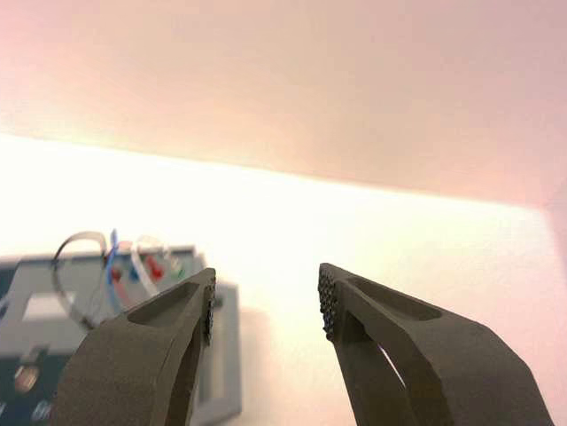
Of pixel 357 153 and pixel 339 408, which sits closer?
pixel 339 408

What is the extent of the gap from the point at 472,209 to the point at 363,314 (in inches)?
20.81

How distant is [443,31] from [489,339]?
42.3 cm

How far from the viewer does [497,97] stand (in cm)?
46.8

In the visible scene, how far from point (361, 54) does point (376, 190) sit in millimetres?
209

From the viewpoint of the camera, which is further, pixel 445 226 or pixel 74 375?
pixel 445 226

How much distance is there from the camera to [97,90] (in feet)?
1.758

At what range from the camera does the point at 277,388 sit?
0.406 m

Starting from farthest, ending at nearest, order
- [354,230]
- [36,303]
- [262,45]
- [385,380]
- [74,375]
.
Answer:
[354,230] > [262,45] > [36,303] > [385,380] > [74,375]

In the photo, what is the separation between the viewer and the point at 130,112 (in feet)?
1.828

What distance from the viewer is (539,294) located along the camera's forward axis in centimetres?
48.9

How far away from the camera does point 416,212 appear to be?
0.560 metres

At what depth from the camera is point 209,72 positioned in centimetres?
48.8

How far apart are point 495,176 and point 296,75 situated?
1.016 feet

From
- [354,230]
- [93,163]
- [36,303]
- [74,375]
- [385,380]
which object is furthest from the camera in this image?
[93,163]

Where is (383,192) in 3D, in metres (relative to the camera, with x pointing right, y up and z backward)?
(0.147, 0.031, -0.582)

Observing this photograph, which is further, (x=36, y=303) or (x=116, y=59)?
(x=116, y=59)

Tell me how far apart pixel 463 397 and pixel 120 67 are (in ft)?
1.820

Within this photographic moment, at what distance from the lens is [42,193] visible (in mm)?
563

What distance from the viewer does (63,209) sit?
1.789 ft

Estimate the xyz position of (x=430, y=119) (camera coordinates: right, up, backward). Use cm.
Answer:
(18.4, 11.9, -49.9)

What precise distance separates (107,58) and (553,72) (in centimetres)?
53.7

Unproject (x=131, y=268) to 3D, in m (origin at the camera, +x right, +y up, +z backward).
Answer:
(-0.164, -0.060, -0.391)
